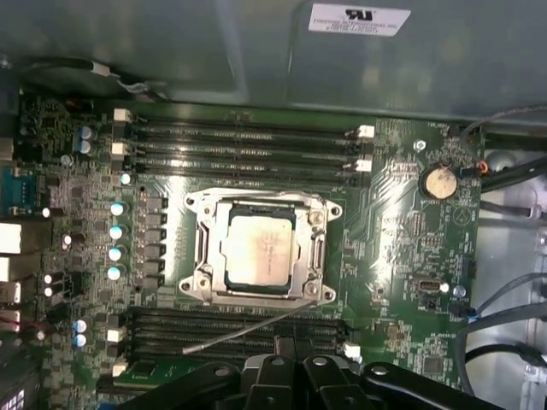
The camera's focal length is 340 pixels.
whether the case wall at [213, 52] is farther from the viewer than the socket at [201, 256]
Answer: no
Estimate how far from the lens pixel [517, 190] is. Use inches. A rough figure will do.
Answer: 10 inches from the camera.
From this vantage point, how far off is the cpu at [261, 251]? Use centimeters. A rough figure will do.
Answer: Maybe 22 centimeters.
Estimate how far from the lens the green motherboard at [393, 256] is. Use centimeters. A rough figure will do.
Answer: Approximately 23 centimeters.
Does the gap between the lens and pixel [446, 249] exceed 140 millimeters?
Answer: yes
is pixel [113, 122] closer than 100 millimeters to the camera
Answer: no
